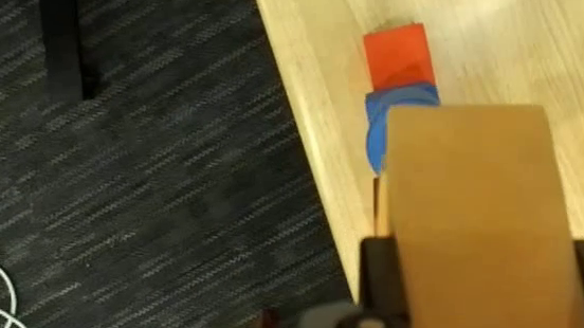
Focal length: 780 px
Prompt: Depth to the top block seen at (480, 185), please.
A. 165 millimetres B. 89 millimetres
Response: A

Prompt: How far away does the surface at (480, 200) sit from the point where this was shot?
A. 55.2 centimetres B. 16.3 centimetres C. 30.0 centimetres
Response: B

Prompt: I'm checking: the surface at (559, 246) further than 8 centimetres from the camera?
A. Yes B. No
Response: A

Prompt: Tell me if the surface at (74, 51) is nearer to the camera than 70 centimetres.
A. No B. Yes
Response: A

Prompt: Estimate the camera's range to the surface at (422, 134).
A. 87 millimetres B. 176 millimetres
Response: B

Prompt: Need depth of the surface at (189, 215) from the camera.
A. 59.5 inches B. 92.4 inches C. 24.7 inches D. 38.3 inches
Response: A

